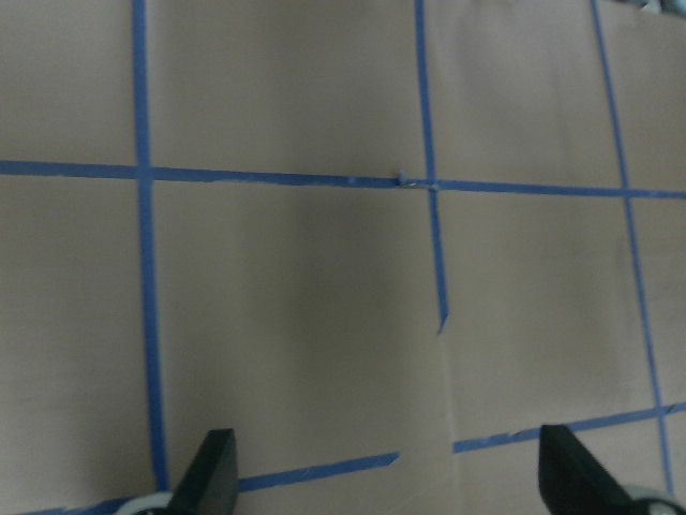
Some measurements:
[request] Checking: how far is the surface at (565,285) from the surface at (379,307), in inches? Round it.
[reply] 7 in or so.
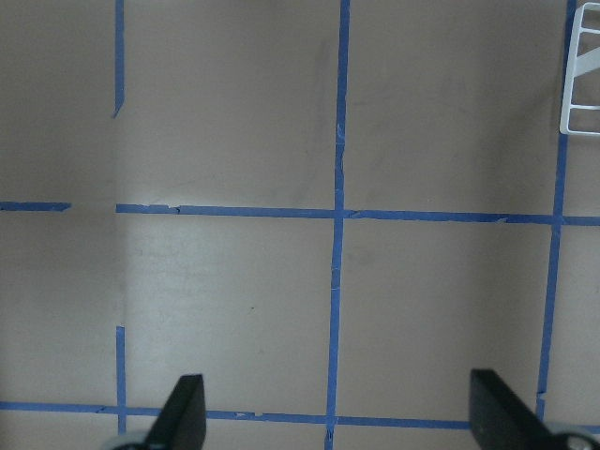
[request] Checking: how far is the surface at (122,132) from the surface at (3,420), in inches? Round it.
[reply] 15 in or so.
